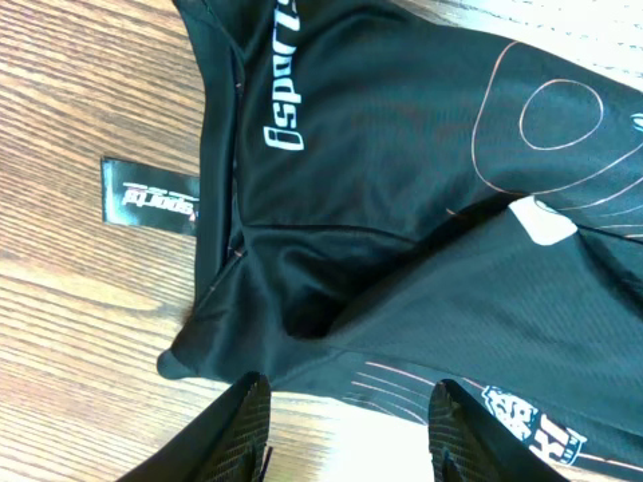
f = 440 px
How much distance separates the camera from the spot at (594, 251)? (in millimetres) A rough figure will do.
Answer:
The depth is 168 millimeters.
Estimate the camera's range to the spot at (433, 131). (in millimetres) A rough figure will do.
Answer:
Close to 157 millimeters.
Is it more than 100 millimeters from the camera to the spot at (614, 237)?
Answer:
yes
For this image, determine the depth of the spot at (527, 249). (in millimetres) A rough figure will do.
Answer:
Looks like 166 millimeters.
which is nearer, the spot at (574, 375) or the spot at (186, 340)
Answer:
Pretty sure it's the spot at (574, 375).
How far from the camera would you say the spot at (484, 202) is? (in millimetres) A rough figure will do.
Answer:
Around 167 millimeters.
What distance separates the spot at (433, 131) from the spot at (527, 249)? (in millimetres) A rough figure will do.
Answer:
It comes to 60 millimeters.
